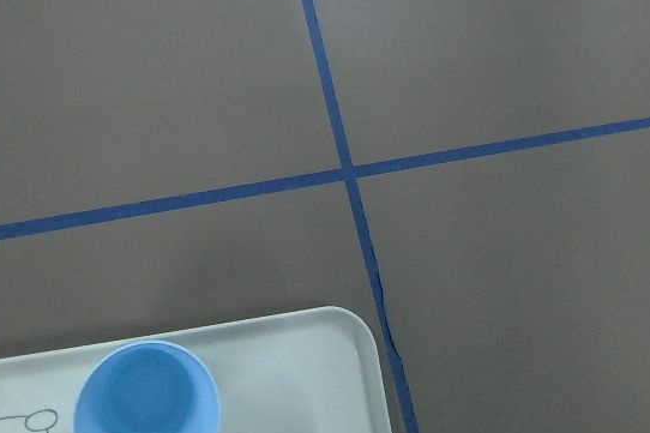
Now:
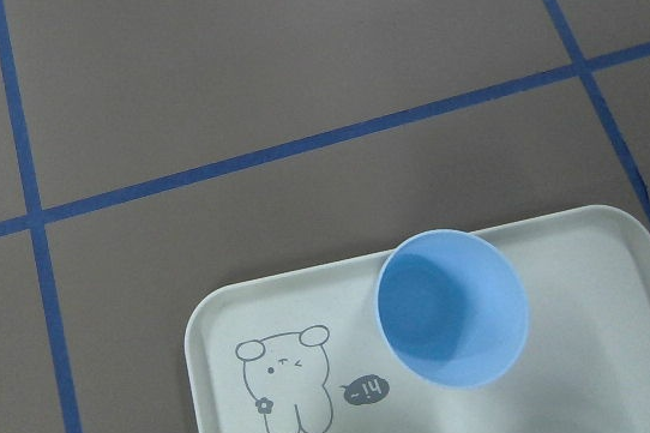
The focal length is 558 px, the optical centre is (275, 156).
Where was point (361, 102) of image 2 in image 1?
[136, 182]
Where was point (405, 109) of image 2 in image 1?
[178, 195]
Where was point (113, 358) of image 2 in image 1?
out of view
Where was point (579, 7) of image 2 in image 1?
[356, 117]
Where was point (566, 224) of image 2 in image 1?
[307, 322]
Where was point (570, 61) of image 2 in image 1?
[339, 166]
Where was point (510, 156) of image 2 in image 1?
[269, 251]
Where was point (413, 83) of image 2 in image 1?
[190, 169]
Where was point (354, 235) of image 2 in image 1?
[103, 318]
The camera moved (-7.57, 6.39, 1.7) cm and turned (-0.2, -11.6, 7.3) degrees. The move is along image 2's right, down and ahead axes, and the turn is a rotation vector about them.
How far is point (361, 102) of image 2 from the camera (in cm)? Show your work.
In image 1: (136, 182)
Lens distortion: small
With the camera's turn undone = (136, 182) rotated by (0.2, 11.6, -7.3) degrees = (256, 189)
Parallax in x = 256 - 361 = -105 px
Pixels from centre = 256 - 275 = -19 px
Depth = (focal length * move right - pixels from centre * move ahead) / parallax = (558 * (-7.57) - (-19) * 1.7) / (-105) = (-4224.06 - (-32.3)) / (-105) = -4191.76 / (-105) = 39.9 cm
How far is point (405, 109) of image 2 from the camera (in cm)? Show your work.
In image 1: (178, 195)
Lens distortion: small
With the camera's turn undone = (178, 195) rotated by (0.2, 11.6, -7.3) degrees = (297, 197)
Parallax in x = 297 - 405 = -108 px
Pixels from centre = 297 - 275 = 22 px
Depth = (focal length * move right - pixels from centre * move ahead) / parallax = (558 * (-7.57) - 22 * 1.7) / (-108) = (-4224.06 - 37.4) / (-108) = -4261.46 / (-108) = 39.5 cm
